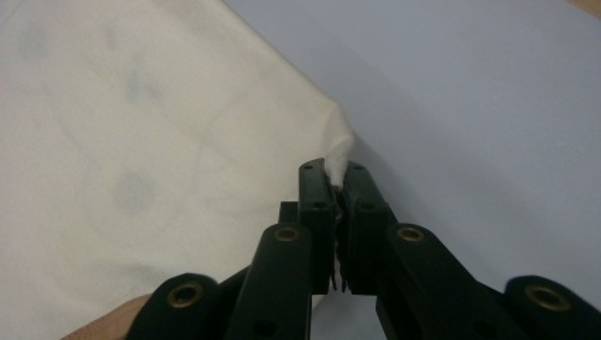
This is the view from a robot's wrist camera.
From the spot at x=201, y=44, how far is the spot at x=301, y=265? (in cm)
15.3 cm
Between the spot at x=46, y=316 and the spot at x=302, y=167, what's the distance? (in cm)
11.7 cm
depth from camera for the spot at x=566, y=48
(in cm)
17.9 cm
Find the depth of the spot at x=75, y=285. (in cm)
11.7 cm
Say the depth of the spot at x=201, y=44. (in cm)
17.3 cm
